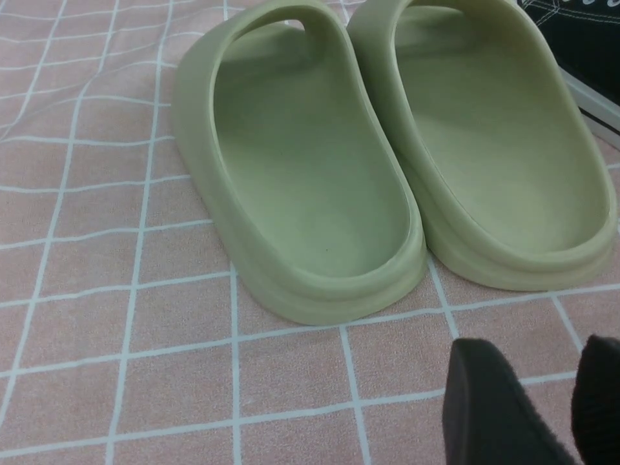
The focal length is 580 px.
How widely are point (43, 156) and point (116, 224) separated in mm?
83

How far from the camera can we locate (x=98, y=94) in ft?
1.33

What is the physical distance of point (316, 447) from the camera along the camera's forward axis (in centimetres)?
22.7

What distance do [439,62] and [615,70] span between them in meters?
0.10

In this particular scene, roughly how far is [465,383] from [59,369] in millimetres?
217

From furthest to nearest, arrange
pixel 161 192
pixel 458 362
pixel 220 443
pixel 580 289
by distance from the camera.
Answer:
pixel 161 192 > pixel 580 289 > pixel 220 443 > pixel 458 362

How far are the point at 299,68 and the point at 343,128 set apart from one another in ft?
0.19

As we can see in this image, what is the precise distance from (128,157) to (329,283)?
0.18 metres

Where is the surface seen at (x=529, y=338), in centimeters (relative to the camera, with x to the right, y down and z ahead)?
(9.6, 4.6, 25.6)

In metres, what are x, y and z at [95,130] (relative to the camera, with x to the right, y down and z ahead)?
(-0.139, -0.067, 0.380)

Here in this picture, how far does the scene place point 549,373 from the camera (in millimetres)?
243

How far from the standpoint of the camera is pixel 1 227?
0.33m

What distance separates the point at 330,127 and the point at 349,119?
1.6 centimetres

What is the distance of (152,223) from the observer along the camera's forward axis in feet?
1.06

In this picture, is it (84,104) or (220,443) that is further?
(84,104)

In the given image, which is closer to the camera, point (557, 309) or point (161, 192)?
point (557, 309)

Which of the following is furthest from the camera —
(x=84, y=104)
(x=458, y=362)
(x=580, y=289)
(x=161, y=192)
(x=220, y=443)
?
(x=84, y=104)

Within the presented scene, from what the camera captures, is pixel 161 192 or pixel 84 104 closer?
pixel 161 192

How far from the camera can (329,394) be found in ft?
0.80

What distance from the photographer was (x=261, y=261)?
0.835 ft

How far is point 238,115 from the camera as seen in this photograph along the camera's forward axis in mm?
335

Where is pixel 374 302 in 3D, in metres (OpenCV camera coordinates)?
(0.029, 0.031, 0.260)

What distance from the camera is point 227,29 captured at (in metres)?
0.29
